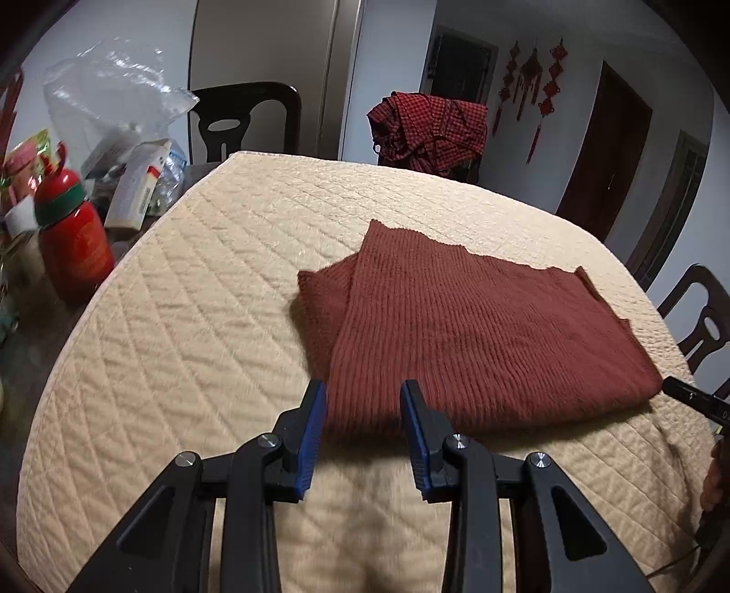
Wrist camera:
Note to self: check how much farther the spot at pixel (449, 176) is from the camera than the spot at pixel (309, 190).
Options: 64.4cm | 17.7cm | 33.8cm | 9.3cm
64.4cm

Can you tell if the spot at pixel (239, 284) is more than 10cm away from the camera?
Options: Yes | No
Yes

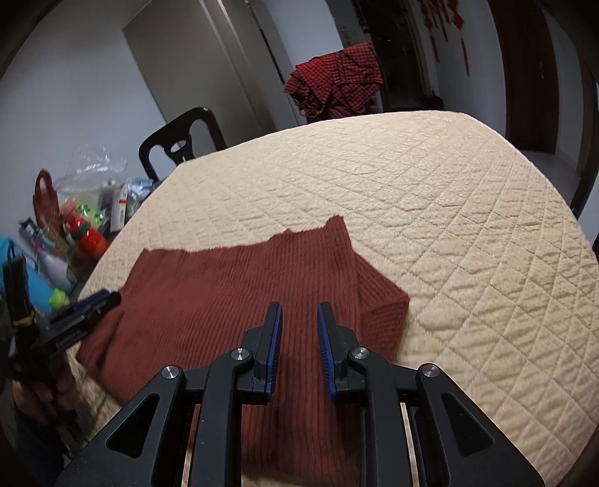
Note to self: check how much farther the spot at pixel (372, 85) is from the camera than the spot at pixel (408, 161).
Options: 96.5cm | 52.3cm | 28.4cm | 15.4cm
52.3cm

Can you tell if the spot at pixel (277, 119) is more than 61cm away from the camera?
Options: Yes | No
Yes

